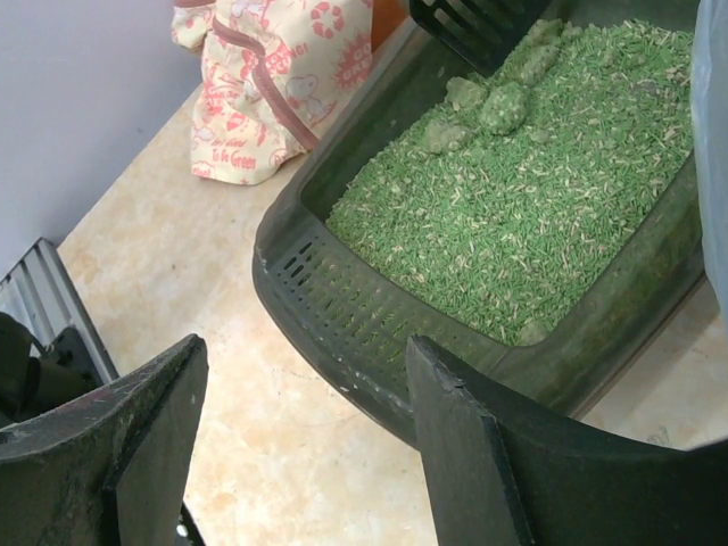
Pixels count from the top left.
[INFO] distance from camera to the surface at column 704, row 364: 28.7 cm
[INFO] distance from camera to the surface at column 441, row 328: 28.4 cm
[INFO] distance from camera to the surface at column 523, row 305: 32.5 cm
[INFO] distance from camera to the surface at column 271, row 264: 35.0 cm
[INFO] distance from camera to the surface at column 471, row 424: 9.2 cm
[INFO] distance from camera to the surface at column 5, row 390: 37.8 cm
